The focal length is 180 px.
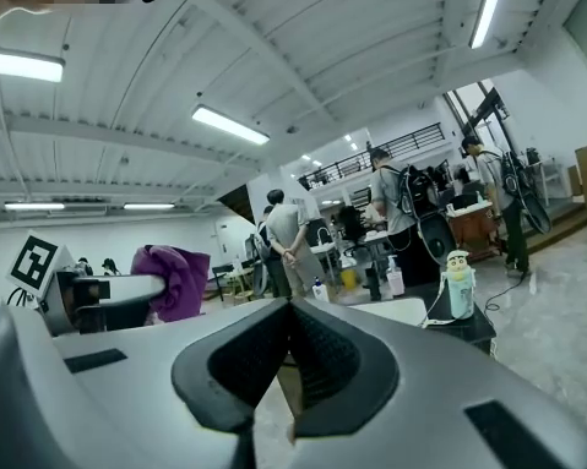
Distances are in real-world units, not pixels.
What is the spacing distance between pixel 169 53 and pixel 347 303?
228.5cm

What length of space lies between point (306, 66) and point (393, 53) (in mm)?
1147

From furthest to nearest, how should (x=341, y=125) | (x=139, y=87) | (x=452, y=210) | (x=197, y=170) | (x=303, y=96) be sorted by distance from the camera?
(x=197, y=170), (x=341, y=125), (x=452, y=210), (x=303, y=96), (x=139, y=87)

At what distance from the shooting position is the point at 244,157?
3.444 metres

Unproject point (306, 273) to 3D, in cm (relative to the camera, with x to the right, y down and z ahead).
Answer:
(15.3, 45.0, 212.6)

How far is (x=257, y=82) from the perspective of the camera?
1641 millimetres

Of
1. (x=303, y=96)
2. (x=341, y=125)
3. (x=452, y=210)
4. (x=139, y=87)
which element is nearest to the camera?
(x=139, y=87)

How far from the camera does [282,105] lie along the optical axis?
2.174 metres

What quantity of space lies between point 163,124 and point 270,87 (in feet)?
4.709

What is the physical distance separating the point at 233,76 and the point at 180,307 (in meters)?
2.187

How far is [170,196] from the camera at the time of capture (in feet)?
12.233

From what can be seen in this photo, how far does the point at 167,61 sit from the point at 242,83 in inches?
32.56

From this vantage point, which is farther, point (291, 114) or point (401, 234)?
point (291, 114)

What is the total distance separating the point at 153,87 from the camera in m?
1.210

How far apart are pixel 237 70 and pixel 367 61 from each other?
1561 millimetres

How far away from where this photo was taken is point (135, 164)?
7.795 feet

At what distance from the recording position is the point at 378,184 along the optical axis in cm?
150.6

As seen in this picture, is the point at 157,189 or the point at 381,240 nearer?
the point at 381,240

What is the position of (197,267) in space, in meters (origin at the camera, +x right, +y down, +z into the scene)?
(-0.117, 0.043, 0.216)

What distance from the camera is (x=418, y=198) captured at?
136.9cm

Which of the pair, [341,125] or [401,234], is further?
[341,125]

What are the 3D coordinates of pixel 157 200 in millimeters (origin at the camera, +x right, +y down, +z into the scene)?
(-3103, -700, 3611)

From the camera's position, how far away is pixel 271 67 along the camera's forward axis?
4.851ft
